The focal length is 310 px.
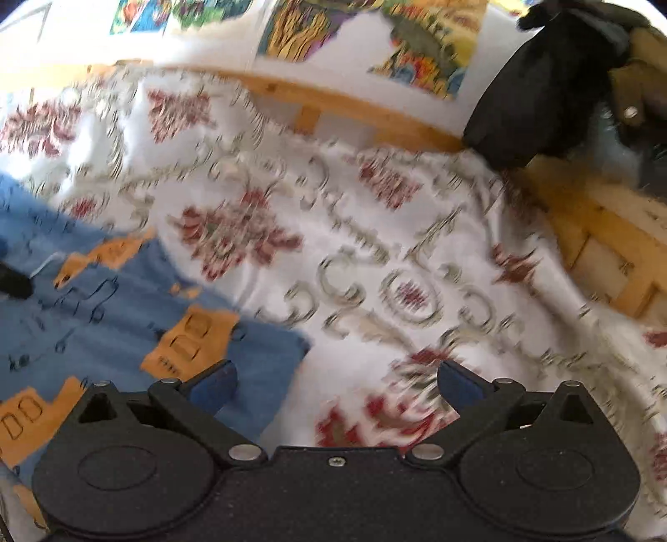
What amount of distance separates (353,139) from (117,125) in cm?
51.4

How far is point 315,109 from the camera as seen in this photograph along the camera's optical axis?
640 millimetres

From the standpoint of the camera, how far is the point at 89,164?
309 millimetres

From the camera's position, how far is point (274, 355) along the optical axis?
6.37 inches

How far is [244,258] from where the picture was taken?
0.277 metres

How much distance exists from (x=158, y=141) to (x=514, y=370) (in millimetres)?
538

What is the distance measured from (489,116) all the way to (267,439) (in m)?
0.564

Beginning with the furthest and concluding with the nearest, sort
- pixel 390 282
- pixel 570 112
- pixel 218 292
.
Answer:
pixel 570 112
pixel 390 282
pixel 218 292

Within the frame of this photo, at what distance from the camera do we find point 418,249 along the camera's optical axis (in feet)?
1.293

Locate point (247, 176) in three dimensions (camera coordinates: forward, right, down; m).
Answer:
(0.400, -0.124, -0.154)

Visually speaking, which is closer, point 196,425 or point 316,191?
point 196,425

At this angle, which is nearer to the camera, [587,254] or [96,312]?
[96,312]

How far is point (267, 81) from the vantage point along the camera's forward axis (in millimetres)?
600

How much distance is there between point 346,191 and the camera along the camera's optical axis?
440 millimetres

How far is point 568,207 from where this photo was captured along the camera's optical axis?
472 millimetres

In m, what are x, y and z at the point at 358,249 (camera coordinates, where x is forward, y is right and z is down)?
(0.372, 0.025, -0.046)

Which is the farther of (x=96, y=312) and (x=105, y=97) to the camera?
(x=105, y=97)

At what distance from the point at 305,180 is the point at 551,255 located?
34.4 centimetres

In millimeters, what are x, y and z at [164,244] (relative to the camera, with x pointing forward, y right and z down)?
(264, -165, -41)

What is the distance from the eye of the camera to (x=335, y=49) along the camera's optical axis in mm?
607

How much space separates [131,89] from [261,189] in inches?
13.40

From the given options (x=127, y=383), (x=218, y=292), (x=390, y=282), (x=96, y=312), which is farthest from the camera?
(x=390, y=282)

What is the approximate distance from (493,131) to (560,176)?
0.232m
